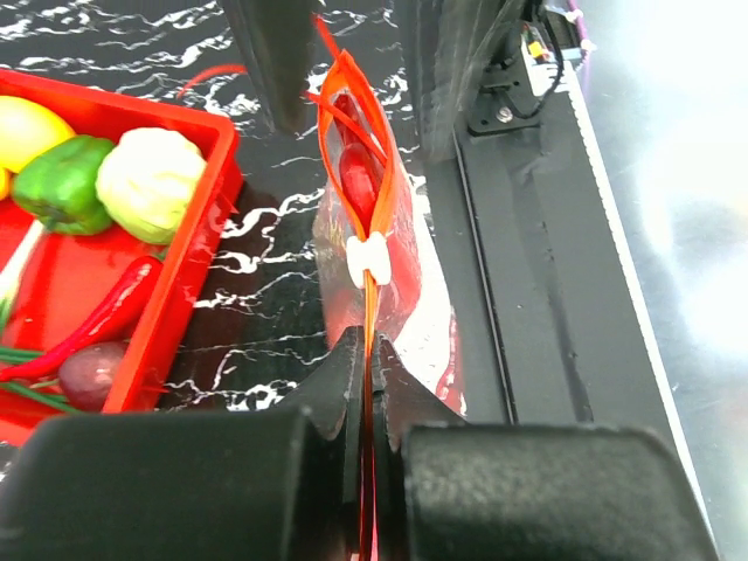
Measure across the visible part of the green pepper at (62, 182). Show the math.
Physical span ≈ 8.2 cm
Opposite edges: (61, 232), (63, 142)
Span in pixels = sqrt((63 - 61)^2 + (232 - 142)^2) = 90 px
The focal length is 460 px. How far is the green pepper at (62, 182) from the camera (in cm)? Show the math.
Depth = focal length * physical span / span in pixels = 460 * 8.2 / 90 = 41.9 cm
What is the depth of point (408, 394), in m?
0.10
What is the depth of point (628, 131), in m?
0.44
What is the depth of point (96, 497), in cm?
3.1
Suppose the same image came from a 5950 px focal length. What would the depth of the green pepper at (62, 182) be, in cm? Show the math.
Depth = focal length * physical span / span in pixels = 5950 * 8.2 / 90 = 542.1 cm
